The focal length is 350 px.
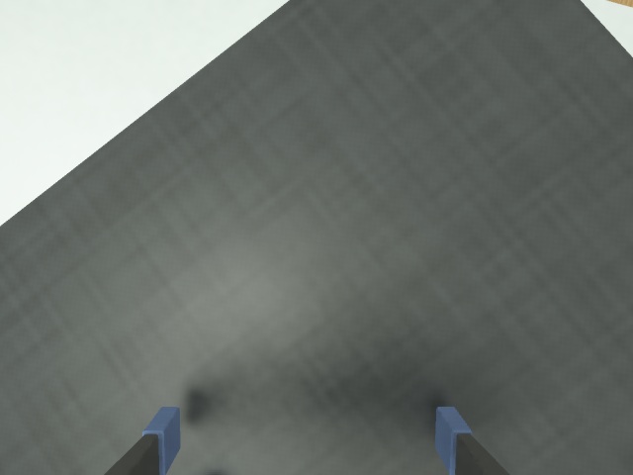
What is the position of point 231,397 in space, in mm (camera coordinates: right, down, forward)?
(-34, 64, 139)

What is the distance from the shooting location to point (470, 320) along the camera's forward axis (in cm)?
13.4

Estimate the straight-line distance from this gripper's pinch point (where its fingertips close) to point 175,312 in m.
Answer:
0.070

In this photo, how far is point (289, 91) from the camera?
0.474ft

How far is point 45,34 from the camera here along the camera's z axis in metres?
0.155

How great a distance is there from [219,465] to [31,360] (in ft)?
0.298

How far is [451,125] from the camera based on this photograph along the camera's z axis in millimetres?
139

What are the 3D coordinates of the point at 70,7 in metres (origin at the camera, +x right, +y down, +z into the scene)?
(-0.110, -0.103, 0.154)

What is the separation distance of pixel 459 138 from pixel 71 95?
16.7cm

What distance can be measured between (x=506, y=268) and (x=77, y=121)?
19.0 centimetres

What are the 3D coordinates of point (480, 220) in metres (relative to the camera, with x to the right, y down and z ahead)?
(0.064, -0.007, 0.136)

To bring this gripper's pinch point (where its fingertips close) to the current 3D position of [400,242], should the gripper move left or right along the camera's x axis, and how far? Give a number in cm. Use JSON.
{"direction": "right", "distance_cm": 3.6}

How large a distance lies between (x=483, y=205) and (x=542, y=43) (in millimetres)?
70

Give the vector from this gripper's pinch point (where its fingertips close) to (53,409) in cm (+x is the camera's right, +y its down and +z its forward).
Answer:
(-10.7, 0.1, 1.6)

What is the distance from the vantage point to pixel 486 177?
0.448 feet

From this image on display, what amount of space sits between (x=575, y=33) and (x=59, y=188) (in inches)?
8.76

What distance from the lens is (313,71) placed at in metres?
0.144

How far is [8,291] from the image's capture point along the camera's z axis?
5.85 inches

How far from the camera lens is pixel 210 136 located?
0.146 m

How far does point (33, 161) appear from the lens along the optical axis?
5.96 inches

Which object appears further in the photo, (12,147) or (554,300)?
(12,147)

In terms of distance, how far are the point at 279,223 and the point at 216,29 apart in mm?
89
